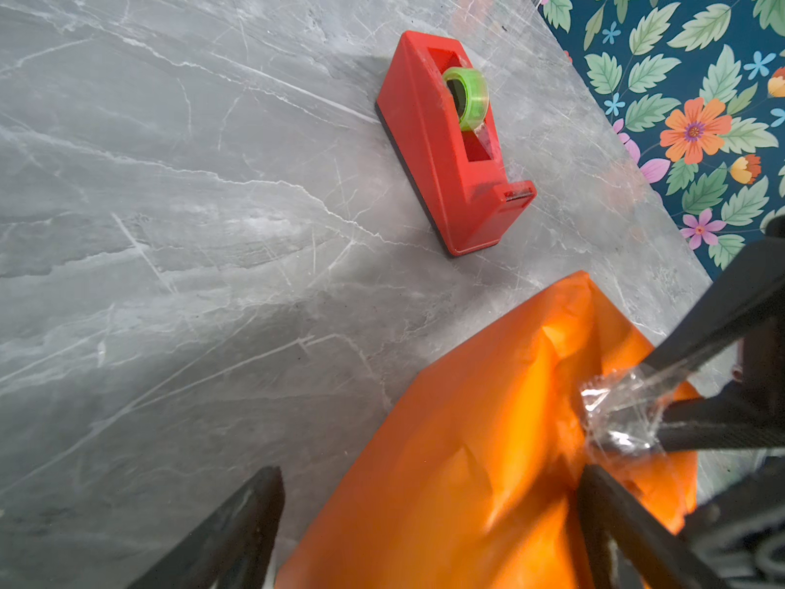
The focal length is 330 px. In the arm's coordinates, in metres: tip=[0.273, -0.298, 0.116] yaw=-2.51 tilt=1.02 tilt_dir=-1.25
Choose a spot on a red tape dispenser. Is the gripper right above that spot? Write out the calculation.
Red tape dispenser: at (433, 105)
Where the gripper would land: (436, 481)
Offset right in the image: about 0.019 m
Offset up in the image: about 0.227 m
Image right, in the arm's axes = (cos(yaw), sin(yaw)) = (cos(-2.51), sin(-2.51)) = (-0.807, -0.590)
Image up, in the arm's axes = (-sin(yaw), cos(yaw)) = (0.590, -0.807)
Move = offset right * image right + offset up * image up = 0.019 * (-0.807, -0.590) + 0.227 * (0.590, -0.807) = (0.119, -0.194) m
Target = tip + move = (0.273, -0.298) + (0.119, -0.194) = (0.392, -0.492) m
Distance to move = sqrt(0.119^2 + (-0.194)^2) = 0.228 m
Lined up (within 0.02 m)? 0.228 >= 0.02, so no
